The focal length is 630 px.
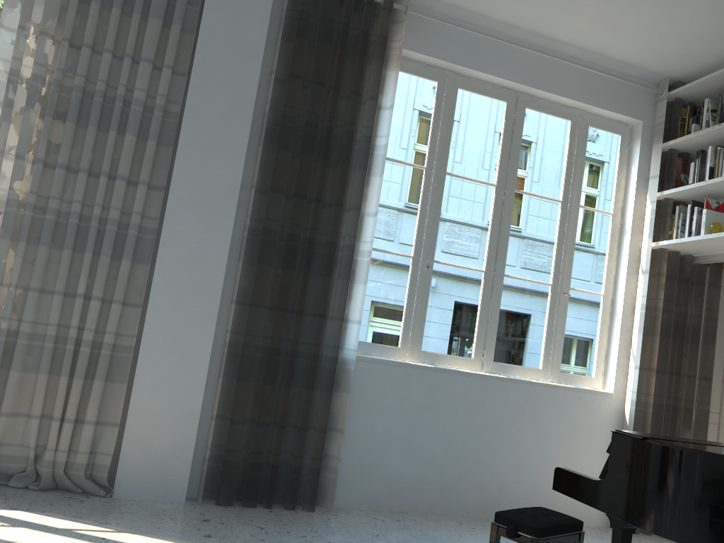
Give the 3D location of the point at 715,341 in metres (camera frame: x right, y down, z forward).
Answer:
(2.57, 0.45, 4.54)

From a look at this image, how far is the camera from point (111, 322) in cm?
333

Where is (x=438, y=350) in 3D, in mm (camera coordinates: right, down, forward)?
(502, 468, 4142)

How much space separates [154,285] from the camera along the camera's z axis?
11.2ft

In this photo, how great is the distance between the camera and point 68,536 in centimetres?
266

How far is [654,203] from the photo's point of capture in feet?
14.6

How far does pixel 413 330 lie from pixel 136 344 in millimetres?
1701

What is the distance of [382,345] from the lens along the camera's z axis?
4023mm

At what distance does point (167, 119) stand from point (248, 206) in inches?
26.4

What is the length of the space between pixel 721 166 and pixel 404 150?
2.10 meters

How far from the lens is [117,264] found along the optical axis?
3.43 metres

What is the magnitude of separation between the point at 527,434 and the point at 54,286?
3.04 metres

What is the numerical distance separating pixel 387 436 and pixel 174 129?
7.29ft

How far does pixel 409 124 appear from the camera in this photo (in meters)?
4.17

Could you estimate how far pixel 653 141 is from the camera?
457cm

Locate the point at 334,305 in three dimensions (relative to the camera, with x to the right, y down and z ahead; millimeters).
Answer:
(-169, 159, 3794)

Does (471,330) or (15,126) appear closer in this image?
(15,126)

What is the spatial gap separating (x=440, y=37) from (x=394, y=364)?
85.6 inches

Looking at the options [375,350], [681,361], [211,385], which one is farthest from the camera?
[681,361]

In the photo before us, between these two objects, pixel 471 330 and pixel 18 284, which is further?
pixel 471 330

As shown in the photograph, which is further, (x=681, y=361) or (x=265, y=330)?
(x=681, y=361)

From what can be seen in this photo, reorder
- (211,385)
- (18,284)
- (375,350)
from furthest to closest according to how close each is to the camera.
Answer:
1. (375,350)
2. (211,385)
3. (18,284)

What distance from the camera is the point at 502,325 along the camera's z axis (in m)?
4.30
